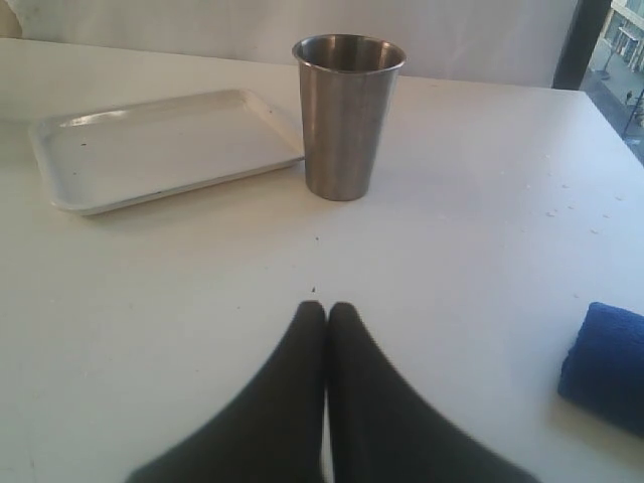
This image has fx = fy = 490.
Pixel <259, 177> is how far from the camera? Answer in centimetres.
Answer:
48.5 centimetres.
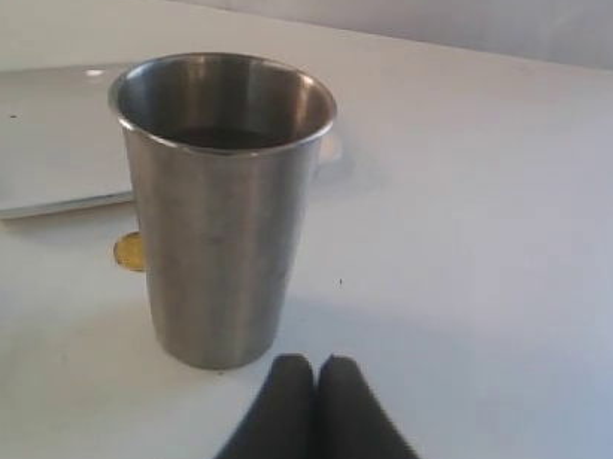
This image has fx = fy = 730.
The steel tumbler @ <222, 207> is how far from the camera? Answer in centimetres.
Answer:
26.8 centimetres.
